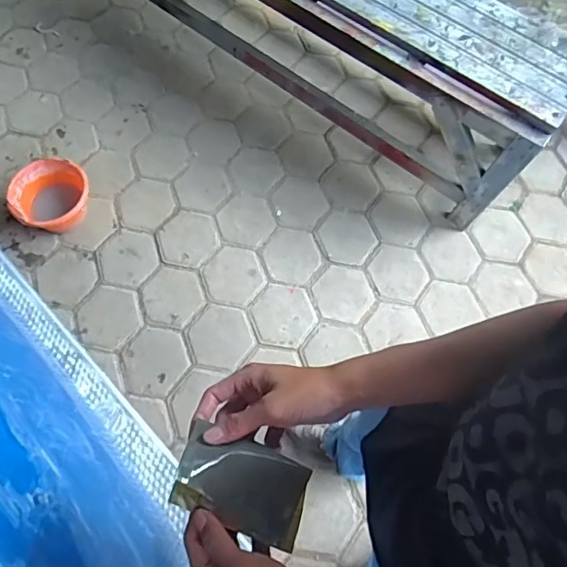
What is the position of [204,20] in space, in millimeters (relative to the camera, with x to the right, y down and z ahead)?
(-296, -995, 1704)

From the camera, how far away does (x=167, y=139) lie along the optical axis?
5.595ft

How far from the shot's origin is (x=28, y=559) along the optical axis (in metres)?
0.534

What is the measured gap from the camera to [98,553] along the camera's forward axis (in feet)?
2.066

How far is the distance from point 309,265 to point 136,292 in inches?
22.06

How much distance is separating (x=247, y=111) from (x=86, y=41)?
723 millimetres

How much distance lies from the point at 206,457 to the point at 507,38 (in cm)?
134.3

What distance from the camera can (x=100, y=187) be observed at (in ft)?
5.505

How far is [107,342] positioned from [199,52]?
1.178 meters

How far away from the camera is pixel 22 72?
68.30 inches

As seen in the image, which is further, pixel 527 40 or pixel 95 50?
pixel 95 50

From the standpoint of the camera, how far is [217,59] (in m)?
1.786

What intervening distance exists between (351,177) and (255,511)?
1401mm

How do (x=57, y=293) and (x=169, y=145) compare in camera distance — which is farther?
(x=169, y=145)

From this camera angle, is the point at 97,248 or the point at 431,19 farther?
the point at 97,248

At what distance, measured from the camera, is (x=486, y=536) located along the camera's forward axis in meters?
0.401

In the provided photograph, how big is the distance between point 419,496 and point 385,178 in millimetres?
1318

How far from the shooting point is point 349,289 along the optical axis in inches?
61.96

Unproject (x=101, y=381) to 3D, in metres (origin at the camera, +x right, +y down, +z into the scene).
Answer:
(-0.450, 0.236, 1.219)

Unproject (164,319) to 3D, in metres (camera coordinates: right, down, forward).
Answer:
(-0.370, 0.106, 1.513)

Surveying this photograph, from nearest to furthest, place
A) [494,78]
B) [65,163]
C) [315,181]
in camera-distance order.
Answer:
[494,78] → [65,163] → [315,181]

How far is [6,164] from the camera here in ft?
5.369

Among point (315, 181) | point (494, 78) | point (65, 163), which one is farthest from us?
point (315, 181)
